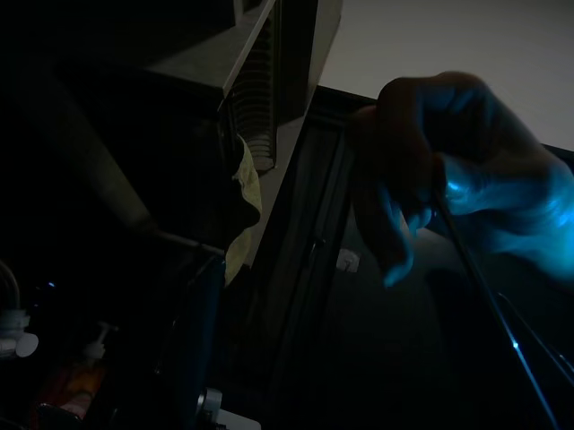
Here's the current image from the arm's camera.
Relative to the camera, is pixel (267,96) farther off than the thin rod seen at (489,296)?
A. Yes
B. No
A.

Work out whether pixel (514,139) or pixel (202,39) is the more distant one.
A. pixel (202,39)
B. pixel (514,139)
A.

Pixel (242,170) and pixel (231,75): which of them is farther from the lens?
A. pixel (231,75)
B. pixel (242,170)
B.

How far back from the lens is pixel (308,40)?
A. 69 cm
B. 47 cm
A.

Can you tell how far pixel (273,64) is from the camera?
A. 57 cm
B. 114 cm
A.

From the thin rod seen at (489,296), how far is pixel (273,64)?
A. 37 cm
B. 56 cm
B.

